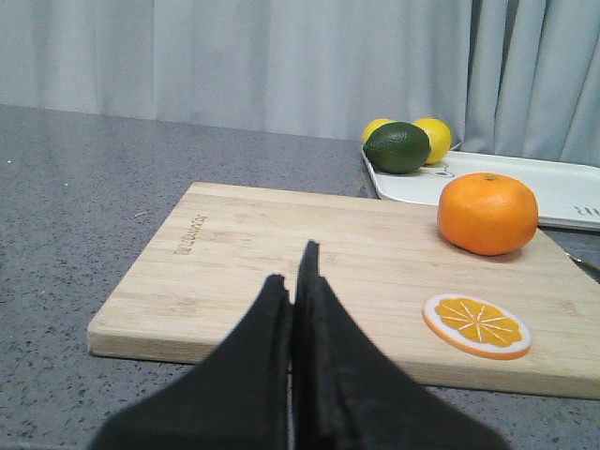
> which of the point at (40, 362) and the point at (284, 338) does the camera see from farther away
the point at (40, 362)
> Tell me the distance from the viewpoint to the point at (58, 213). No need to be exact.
39 centimetres
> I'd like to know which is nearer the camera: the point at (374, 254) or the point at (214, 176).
the point at (374, 254)
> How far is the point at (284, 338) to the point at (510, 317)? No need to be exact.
22 centimetres
